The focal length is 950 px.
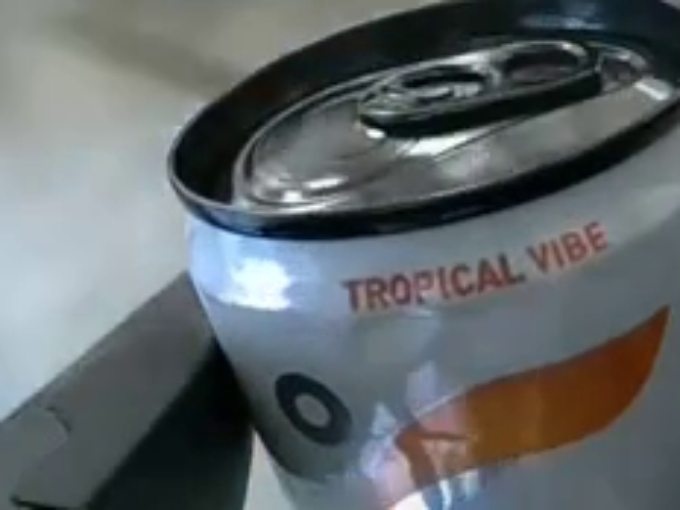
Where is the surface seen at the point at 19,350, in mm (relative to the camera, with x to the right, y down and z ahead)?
(-664, 194, 2073)

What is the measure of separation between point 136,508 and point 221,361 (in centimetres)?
2.0

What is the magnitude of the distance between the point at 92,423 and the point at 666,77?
0.059 meters

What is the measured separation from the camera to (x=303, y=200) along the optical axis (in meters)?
0.085

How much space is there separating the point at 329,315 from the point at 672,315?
2.9cm

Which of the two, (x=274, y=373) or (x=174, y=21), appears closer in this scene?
(x=274, y=373)

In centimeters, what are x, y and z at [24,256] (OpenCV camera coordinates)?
(-73.8, -0.2, 232.5)

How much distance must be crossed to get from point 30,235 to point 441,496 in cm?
242.2

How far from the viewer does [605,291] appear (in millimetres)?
78

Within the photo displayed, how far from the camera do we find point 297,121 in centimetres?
10.3

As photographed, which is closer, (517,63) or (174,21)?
(517,63)

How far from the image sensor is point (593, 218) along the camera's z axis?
7.7 cm

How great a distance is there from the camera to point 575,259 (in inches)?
3.04

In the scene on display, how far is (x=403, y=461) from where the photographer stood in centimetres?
8.7

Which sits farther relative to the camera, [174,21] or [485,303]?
[174,21]

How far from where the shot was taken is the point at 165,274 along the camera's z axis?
213.3 cm

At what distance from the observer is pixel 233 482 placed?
9.5 centimetres
